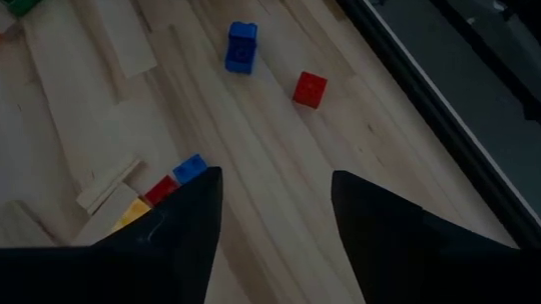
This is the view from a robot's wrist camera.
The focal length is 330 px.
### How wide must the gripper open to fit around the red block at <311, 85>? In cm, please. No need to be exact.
roughly 3 centimeters

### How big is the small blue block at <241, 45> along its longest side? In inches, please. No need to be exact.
roughly 2 inches

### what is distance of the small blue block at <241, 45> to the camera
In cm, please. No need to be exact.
roughly 39 centimeters

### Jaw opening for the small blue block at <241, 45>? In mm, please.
roughly 32 millimeters

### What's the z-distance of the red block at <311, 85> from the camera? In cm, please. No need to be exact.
roughly 37 centimeters

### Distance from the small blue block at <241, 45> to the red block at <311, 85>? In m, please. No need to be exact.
roughly 0.09 meters

